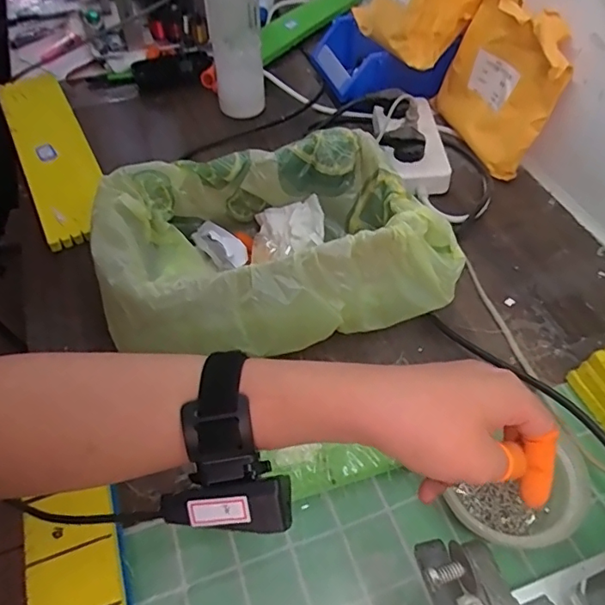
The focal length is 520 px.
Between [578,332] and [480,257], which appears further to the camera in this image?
[480,257]

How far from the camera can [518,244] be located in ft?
1.853

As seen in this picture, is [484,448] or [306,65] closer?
[484,448]

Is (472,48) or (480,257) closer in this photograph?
(480,257)

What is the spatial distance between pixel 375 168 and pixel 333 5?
0.532 m

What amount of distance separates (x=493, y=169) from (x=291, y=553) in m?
0.479

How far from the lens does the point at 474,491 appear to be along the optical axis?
0.376 m

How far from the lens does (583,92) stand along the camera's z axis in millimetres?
558

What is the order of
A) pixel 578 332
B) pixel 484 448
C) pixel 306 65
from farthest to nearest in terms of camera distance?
1. pixel 306 65
2. pixel 578 332
3. pixel 484 448

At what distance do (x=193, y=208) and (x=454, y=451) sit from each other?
0.319m

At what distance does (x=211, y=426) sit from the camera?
270mm

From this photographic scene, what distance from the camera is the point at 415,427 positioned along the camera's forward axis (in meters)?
0.268

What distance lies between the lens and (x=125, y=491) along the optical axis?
15.56 inches

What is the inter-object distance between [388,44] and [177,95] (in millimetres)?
291

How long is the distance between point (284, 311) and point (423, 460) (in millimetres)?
175

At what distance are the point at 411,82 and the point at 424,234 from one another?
0.341 metres

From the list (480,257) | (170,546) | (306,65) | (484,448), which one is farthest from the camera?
(306,65)

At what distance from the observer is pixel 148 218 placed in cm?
45.8

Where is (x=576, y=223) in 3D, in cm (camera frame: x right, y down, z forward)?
(30.6, -8.9, 58.5)

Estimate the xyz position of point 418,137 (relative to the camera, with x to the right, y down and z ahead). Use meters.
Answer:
(0.130, -0.184, 0.585)

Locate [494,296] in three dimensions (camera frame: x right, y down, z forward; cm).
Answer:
(19.0, -0.6, 51.6)

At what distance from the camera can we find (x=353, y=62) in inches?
29.52

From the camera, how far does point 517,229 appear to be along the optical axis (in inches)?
22.76
